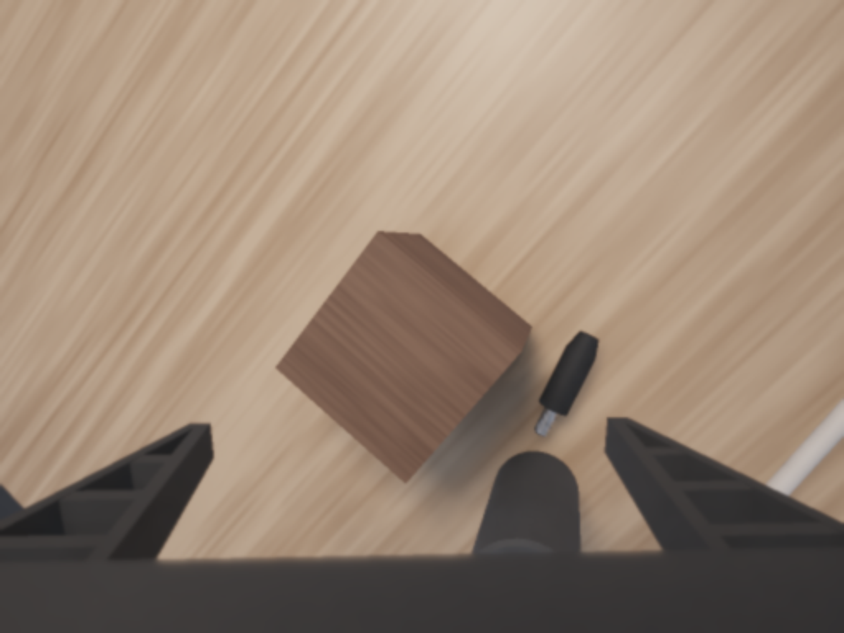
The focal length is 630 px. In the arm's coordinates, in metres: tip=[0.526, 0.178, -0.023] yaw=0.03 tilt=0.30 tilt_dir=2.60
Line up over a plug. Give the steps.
Plug: pixel (566, 379)
Spot straight below the gripper: (456, 381)
Offset right in the image ≈ 0.032 m
Offset up in the image ≈ -0.007 m
Image right, in the arm's axes = (cos(yaw), sin(yaw)) = (cos(0.03), sin(0.03)) = (1.000, 0.030)
Image up, in the arm's axes = (-sin(yaw), cos(yaw)) = (-0.030, 1.000)
Move = offset right × image right + offset up × image up = 0.032 × (1.000, 0.030) + (-0.007) × (-0.030, 1.000) = (0.032, -0.006) m
New position = tip + move = (0.526, 0.178) + (0.032, -0.006) = (0.558, 0.172) m
Length of the move = √(0.032² + (-0.006)²) = 0.033 m
Lined up to begin with (within 0.02 m)? 0.033 ≥ 0.02, so no
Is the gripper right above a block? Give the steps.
Block: pixel (404, 350)
Spot straight below the gripper: (456, 381)
Offset right in the image ≈ -0.016 m
Offset up in the image ≈ 0.009 m
Image right, in the arm's axes = (cos(yaw), sin(yaw)) = (cos(0.03), sin(0.03)) = (1.000, 0.030)
Image up, in the arm's axes = (-sin(yaw), cos(yaw)) = (-0.030, 1.000)
Move = offset right × image right + offset up × image up = -0.016 × (1.000, 0.030) + 0.009 × (-0.030, 1.000) = (-0.016, 0.009) m
New position = tip + move = (0.526, 0.178) + (-0.016, 0.009) = (0.510, 0.187) m
Length of the move = √((-0.016)² + 0.009²) = 0.018 m
Lined up (within 0.02 m)? 0.018 < 0.02, so yes
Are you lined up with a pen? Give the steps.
Pen: pixel (810, 452)
Spot straight below the gripper: (456, 381)
Offset right in the image ≈ 0.110 m
Offset up in the image ≈ -0.029 m
Image right, in the arm's axes = (cos(yaw), sin(yaw)) = (cos(0.03), sin(0.03)) = (1.000, 0.030)
Image up, in the arm's axes = (-sin(yaw), cos(yaw)) = (-0.030, 1.000)
Move = offset right × image right + offset up × image up = 0.110 × (1.000, 0.030) + (-0.029) × (-0.030, 1.000) = (0.111, -0.026) m
New position = tip + move = (0.526, 0.178) + (0.111, -0.026) = (0.637, 0.152) m
Length of the move = √(0.111² + (-0.026)²) = 0.114 m
Lined up (within 0.02 m)? 0.114 ≥ 0.02, so no
